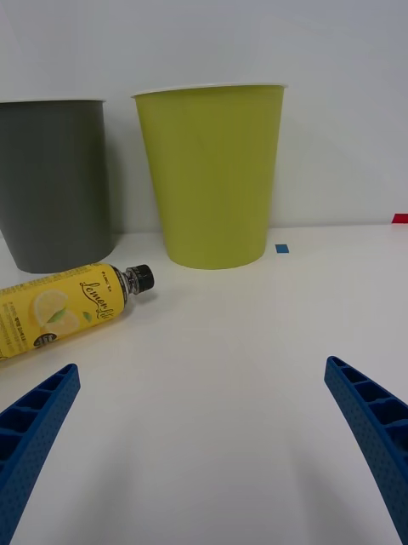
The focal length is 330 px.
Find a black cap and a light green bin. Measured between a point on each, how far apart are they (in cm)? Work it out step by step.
Black cap: at (144, 277), depth ≈ 38.0 cm
Light green bin: at (212, 169), depth ≈ 40.9 cm
Gap in the image plane ≈ 15.3 cm
Depth gap = 40.9 - 38.0 = 2.9 cm
Distance = √(gap in the image plane² + depth gap²) = √(15.3² + 2.9²) = 15.6 cm
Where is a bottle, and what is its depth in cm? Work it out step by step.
Position in the image: (37, 312)
Opposite edges: (60, 273), (81, 329)
Apparent span = √((81 - 60)² + (329 - 273)²) = 60 px
Real span ≈ 6.0 cm
Depth = focal length · real span / apparent span = 330 · 6.0 / 60 = 33.0 cm
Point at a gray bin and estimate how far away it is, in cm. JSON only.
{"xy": [54, 196], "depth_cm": 45.6}
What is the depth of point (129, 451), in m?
0.224
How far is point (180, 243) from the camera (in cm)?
47.8
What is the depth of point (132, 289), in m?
0.374
